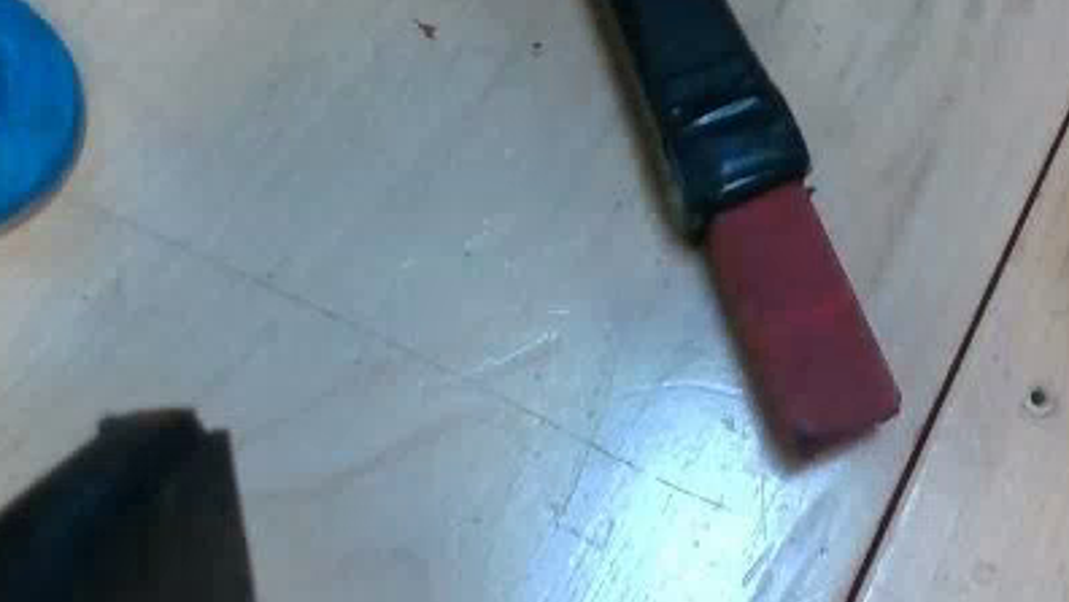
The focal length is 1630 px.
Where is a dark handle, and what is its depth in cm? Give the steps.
Position in the image: (735, 147)
Edge pixels: (630, 64), (736, 22)
Apparent size = √((736 - 630)² + (64 - 22)²) = 114 px
Physical size ≈ 2.2 cm
Distance from the camera = focal length · physical size / apparent size = 1630 · 2.2 / 114 = 31.5 cm
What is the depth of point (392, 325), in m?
0.31
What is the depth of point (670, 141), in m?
0.30
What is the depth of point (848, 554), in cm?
30.4
